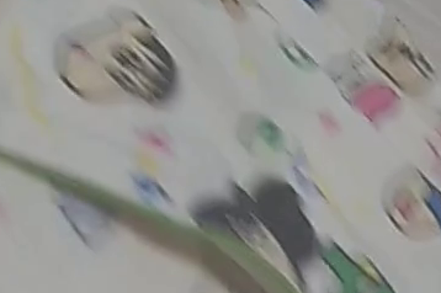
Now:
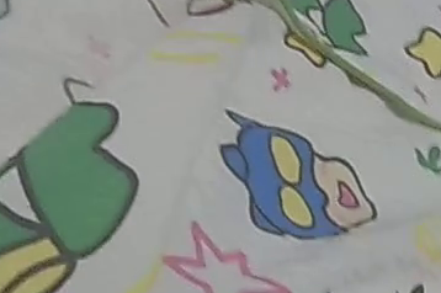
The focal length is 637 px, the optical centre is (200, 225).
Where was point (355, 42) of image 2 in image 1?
out of view
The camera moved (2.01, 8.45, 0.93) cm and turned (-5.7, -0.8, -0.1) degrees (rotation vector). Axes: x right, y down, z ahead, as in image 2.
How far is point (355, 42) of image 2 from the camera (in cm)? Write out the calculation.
In image 1: out of view, so can't triangulate
Depth by eye ≈ 22.3 cm
